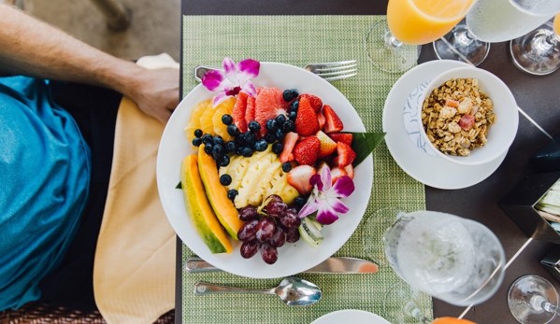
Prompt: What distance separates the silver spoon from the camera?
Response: 62.7 centimetres.

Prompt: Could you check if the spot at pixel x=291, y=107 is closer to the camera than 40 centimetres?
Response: No.

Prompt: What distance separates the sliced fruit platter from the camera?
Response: 59.1 centimetres.

